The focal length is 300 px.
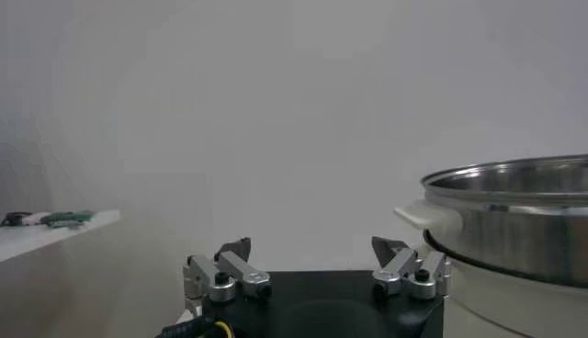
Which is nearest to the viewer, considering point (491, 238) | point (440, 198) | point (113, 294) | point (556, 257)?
point (556, 257)

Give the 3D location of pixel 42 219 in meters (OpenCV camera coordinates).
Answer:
(-0.434, 0.080, 0.510)

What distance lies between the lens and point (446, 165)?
2.124 feet

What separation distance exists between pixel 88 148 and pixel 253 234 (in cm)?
41.2

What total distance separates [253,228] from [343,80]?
0.38 metres

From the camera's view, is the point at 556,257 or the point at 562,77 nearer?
the point at 556,257

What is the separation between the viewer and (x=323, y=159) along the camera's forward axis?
653mm

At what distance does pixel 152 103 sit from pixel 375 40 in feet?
1.61

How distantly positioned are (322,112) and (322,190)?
0.550 ft

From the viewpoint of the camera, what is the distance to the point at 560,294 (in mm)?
234

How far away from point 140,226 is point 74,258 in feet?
0.58

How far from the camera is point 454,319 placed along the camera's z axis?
32.6cm

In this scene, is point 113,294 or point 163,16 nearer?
point 163,16

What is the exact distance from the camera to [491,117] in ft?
2.08

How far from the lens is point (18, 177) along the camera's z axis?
2.218ft

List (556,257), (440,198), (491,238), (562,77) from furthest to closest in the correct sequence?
(562,77) → (440,198) → (491,238) → (556,257)

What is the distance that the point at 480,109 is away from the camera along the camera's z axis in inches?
24.88

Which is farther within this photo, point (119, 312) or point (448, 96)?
point (119, 312)

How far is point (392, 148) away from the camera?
64.7cm

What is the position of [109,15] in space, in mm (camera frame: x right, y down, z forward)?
(-397, -332, 634)

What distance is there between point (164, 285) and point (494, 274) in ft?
2.18

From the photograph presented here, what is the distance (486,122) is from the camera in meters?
0.63

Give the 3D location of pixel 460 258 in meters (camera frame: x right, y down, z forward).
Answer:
(0.164, 0.087, 0.300)
